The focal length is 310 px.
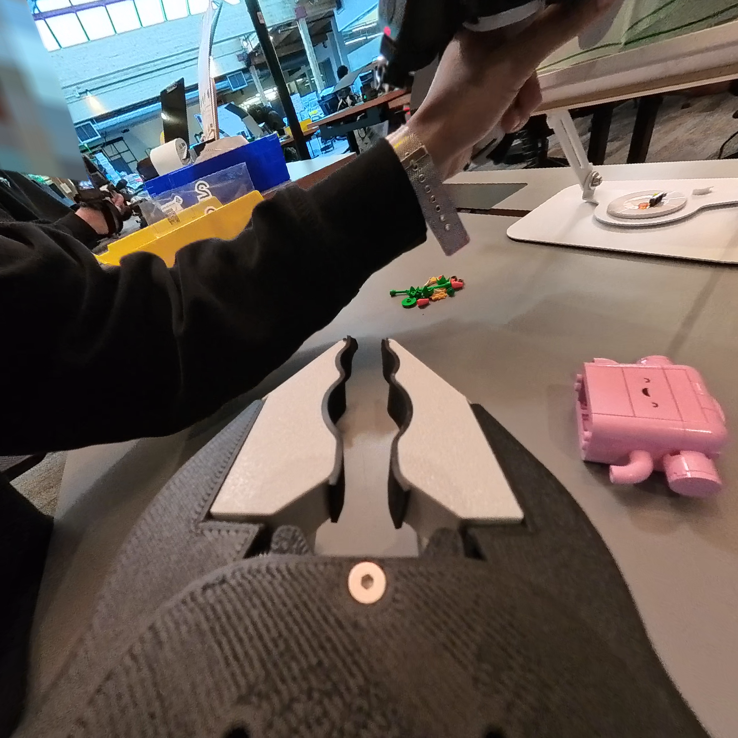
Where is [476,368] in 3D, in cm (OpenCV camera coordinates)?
(8.3, -0.1, 23.8)

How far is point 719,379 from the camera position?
17.8 centimetres

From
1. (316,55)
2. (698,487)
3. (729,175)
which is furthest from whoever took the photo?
(316,55)

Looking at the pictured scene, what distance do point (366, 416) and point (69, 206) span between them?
1.402 metres

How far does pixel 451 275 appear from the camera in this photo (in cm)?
35.1

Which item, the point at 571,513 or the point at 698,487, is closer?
the point at 571,513

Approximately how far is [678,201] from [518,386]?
10.89 inches

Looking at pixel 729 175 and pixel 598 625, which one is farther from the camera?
pixel 729 175

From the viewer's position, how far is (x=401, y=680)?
0.040 meters

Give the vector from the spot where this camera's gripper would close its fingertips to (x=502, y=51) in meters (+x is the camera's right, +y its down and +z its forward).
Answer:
(0.081, -0.177, 0.034)

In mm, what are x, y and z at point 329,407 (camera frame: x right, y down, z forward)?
(-12, 12, 97)

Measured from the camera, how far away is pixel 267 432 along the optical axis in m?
0.083

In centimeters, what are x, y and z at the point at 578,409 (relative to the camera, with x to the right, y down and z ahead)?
(12.3, 2.4, 18.2)

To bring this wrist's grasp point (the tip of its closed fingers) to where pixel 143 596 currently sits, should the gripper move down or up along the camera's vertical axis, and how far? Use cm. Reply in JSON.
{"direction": "down", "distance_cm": 5.2}

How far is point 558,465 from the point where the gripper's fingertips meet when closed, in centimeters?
12.4

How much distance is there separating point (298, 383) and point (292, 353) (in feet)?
0.527

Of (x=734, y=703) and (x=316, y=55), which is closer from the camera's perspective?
(x=734, y=703)

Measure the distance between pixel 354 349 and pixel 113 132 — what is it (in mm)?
6776

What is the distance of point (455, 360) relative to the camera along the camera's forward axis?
0.251 meters

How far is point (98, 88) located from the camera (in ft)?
14.109

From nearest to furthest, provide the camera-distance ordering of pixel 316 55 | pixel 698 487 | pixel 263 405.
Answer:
pixel 263 405, pixel 698 487, pixel 316 55

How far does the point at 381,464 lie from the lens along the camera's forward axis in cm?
20.1

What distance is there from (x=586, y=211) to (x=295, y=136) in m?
1.588

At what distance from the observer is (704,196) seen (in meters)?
0.300

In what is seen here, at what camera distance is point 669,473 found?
0.442ft

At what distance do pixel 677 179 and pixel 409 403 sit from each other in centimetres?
47.3

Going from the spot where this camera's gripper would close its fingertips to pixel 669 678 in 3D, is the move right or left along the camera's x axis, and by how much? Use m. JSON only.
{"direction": "right", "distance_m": 0.042}
